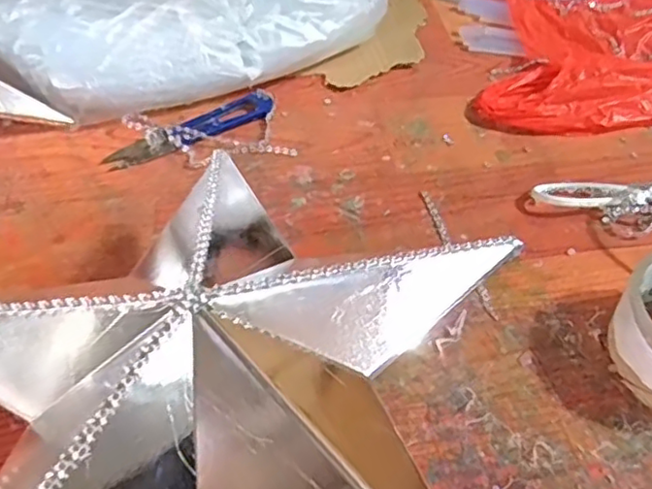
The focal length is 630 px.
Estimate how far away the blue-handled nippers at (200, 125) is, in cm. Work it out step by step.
Endpoints: (101, 163), (274, 100)
Actual size ≈ 12.6 cm
Size in pixels = √((274 − 101)² + (163 − 100)²) = 184 px
Distance = focal length × actual size / size in pixels = 630 × 12.6 / 184 = 43.1 cm
